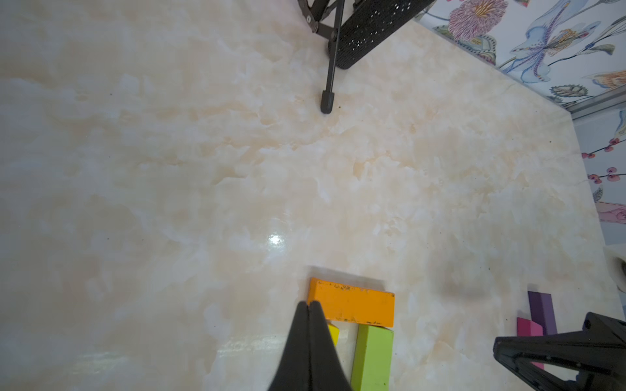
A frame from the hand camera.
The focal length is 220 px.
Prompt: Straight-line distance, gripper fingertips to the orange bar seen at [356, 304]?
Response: 11.8 centimetres

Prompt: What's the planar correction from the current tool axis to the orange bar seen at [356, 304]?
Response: 4.1 centimetres to the right, 8.6 centimetres down

